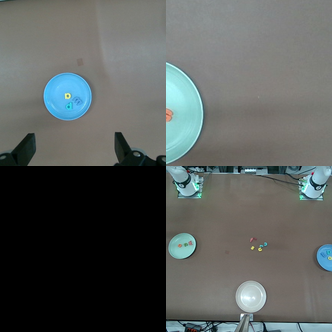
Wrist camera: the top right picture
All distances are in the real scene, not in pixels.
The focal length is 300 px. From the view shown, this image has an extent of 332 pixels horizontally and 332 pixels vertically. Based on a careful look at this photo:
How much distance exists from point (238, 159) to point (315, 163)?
15.2 centimetres

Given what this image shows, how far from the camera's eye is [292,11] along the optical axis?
0.555 m

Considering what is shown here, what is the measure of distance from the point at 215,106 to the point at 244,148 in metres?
0.100

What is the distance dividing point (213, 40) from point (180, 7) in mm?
81

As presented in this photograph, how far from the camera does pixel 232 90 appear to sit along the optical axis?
1.813 feet

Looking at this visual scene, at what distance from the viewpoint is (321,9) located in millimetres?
562

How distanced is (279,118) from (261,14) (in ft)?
0.635

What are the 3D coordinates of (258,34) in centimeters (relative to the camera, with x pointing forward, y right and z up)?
(55.0, 1.5, 8.6)

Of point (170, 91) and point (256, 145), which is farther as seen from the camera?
point (256, 145)

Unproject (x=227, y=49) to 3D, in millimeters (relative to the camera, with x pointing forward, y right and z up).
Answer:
(545, -41, 59)

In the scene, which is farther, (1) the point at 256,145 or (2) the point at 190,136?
(1) the point at 256,145

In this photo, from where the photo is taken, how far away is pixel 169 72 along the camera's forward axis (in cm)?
52.4

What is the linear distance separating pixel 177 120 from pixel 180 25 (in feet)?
0.565

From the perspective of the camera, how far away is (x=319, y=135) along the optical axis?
583 mm

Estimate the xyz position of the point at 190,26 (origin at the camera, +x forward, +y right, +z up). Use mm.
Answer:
(531, -107, 100)

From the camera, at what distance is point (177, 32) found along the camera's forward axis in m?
0.529

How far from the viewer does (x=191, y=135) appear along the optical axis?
53.0cm

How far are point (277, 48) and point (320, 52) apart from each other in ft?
0.257

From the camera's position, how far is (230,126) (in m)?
0.558

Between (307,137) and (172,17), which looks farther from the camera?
(307,137)

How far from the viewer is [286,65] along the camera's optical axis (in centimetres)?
56.2
